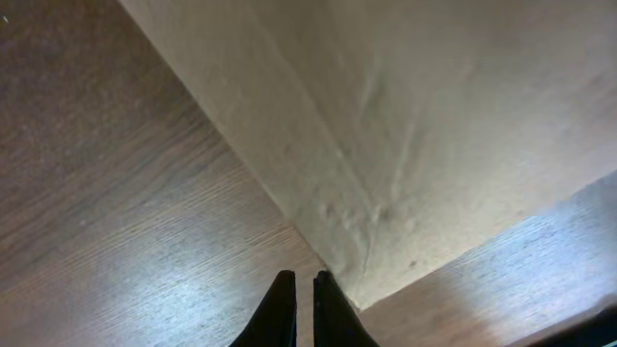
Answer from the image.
Comparing the point at [528, 211] with the container at pixel [424, 125], the object at greater depth is the point at [528, 211].
The camera is separated from the point at [488, 254] by 242 mm.
Comparing the point at [160, 64] with the point at [349, 104], the nearer to the camera is the point at [160, 64].
Of the point at [351, 197] and the point at [20, 40], the one in front from the camera's view is the point at [20, 40].
From the viewpoint of this photo, the point at [183, 179] is 183 mm away.
A string stretched from the point at [351, 197] to the container at pixel [424, 125] would measure 64 mm.
